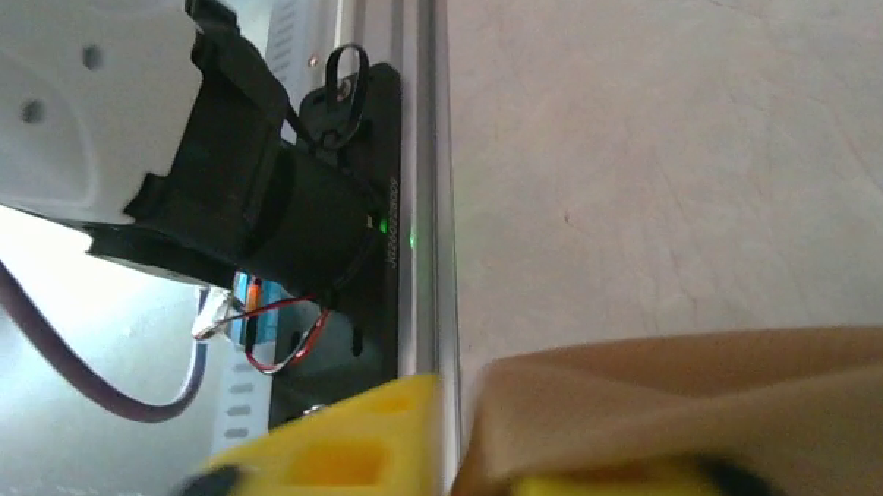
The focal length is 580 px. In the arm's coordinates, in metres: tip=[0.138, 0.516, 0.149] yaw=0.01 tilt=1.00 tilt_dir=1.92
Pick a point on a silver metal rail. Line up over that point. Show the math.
Silver metal rail: pixel (410, 12)
Spot straight below the gripper: (646, 439)
Gap right in the picture ≈ -0.103 m
Gap up in the picture ≈ 0.236 m
Picture right, in the arm's axes = (cos(yaw), sin(yaw)) = (cos(0.01), sin(0.01)) = (1.000, 0.010)
Picture up, in the arm's axes = (-sin(yaw), cos(yaw)) = (-0.010, 1.000)
Move = gap right × picture right + gap up × picture up = -0.103 × (1.000, 0.010) + 0.236 × (-0.010, 1.000) = (-0.105, 0.235) m
Target = tip + move = (0.138, 0.516) + (-0.105, 0.235) = (0.033, 0.751) m
Distance to move = √((-0.105)² + 0.235²) = 0.257 m
Lined up to begin with (within 0.02 m)? 0.257 ≥ 0.02, so no
